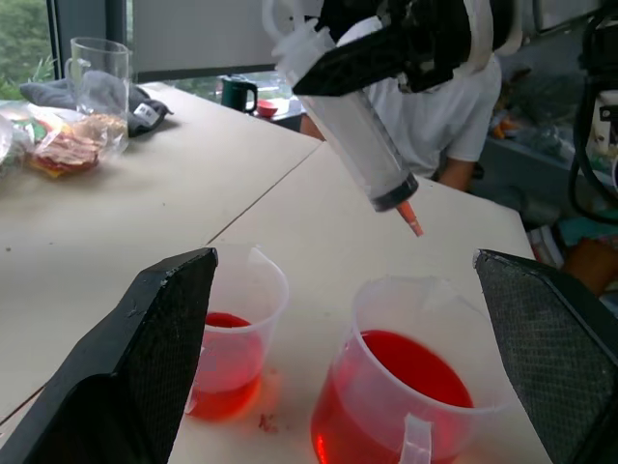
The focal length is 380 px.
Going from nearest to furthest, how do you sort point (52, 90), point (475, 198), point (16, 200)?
point (16, 200) → point (52, 90) → point (475, 198)

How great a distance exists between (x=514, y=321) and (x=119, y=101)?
1.713 ft

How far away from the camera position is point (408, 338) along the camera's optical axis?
253 millimetres

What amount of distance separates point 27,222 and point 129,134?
23.0 cm

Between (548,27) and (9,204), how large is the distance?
455 mm

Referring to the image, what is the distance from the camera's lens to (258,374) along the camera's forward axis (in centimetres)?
25.2

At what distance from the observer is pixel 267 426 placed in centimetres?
24.4

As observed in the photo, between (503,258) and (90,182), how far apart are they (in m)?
0.45

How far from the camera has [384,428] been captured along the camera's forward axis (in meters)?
0.18

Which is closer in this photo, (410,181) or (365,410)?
(365,410)

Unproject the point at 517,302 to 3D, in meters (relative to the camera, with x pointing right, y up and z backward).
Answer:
(0.044, -0.014, -0.081)

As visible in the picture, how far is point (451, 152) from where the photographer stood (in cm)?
101.9

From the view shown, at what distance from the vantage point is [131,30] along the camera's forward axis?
2.916 ft

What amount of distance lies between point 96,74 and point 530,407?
52.3 centimetres

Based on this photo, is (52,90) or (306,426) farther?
(52,90)

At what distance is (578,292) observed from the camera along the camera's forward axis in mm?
69

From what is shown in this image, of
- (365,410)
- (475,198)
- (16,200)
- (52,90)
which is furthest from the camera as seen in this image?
(475,198)

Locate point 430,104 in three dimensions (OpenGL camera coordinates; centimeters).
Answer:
(29.9, 32.4, -95.3)

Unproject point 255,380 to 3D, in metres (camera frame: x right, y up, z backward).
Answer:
(-0.036, -0.096, -0.250)

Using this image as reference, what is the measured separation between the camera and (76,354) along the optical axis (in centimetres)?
6.0

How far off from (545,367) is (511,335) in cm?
1.3

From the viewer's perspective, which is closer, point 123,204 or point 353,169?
point 353,169

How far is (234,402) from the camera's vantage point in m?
0.24
